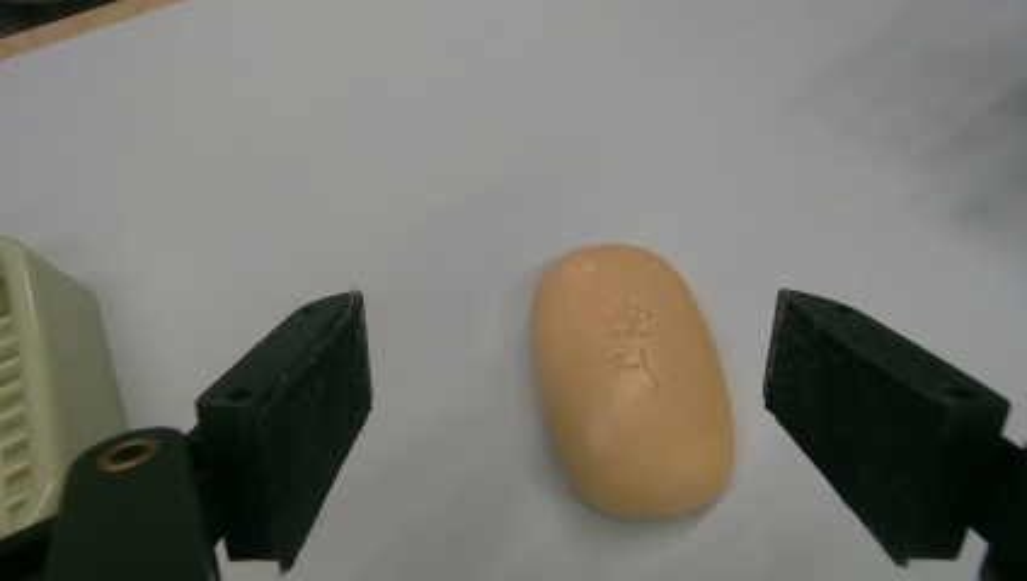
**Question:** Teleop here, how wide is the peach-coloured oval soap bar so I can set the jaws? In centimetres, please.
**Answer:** 5.5 cm

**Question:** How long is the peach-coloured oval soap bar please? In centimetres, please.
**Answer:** 8.4 cm

